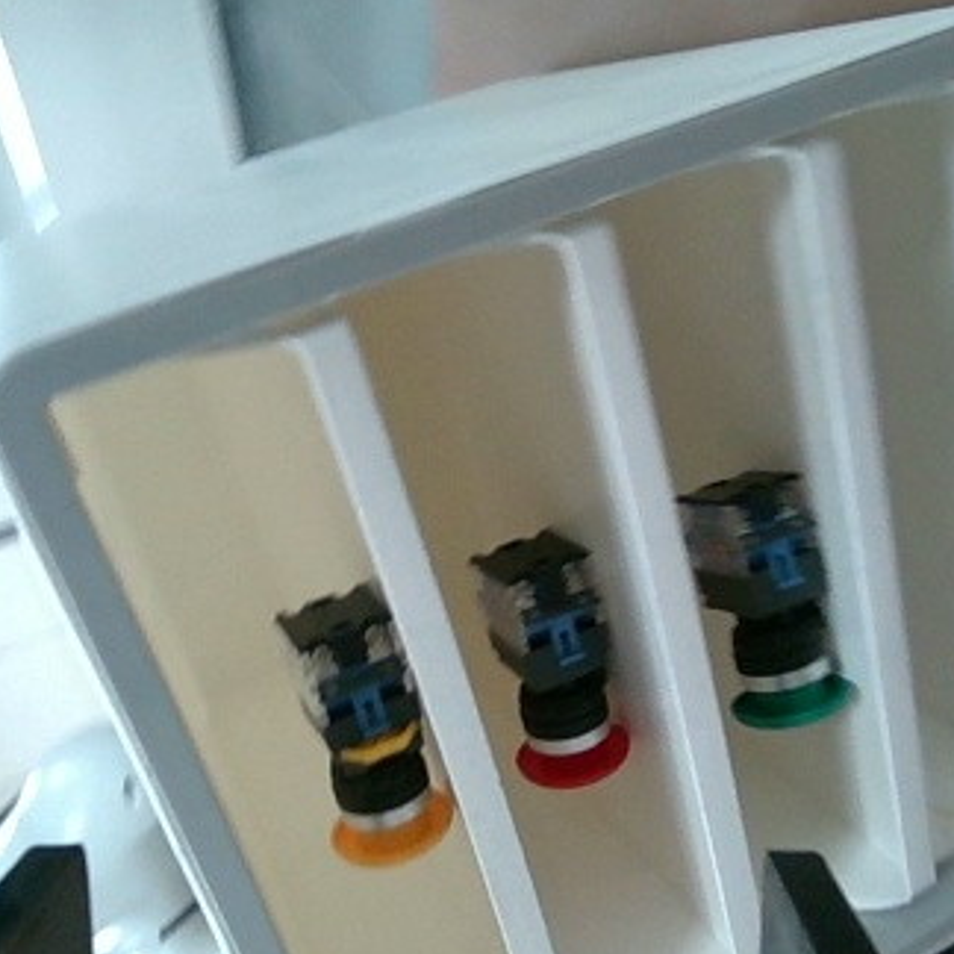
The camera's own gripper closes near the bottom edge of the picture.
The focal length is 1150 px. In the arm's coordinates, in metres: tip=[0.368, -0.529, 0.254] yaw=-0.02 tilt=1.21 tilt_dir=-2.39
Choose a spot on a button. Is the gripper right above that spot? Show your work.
Button: pixel (360, 752)
Going straight down, the gripper lands: right of the picture
Offset right in the picture ≈ -0.105 m
Offset up in the picture ≈ -0.125 m
Picture right, in the arm's axes = (cos(yaw), sin(yaw)) = (cos(-0.02), sin(-0.02)) = (1.000, -0.020)
Picture up, in the arm's axes = (-sin(yaw), cos(yaw)) = (0.020, 1.000)
Move = offset right · picture right + offset up · picture up = -0.105 · (1.000, -0.020) + (-0.125) · (0.020, 1.000) = (-0.107, -0.123) m
New position = tip + move = (0.368, -0.529) + (-0.107, -0.123) = (0.261, -0.652) m
Length of the move = √((-0.107)² + (-0.123)²) = 0.163 m
Lined up (within 0.02 m)? 0.163 ≥ 0.02, so no
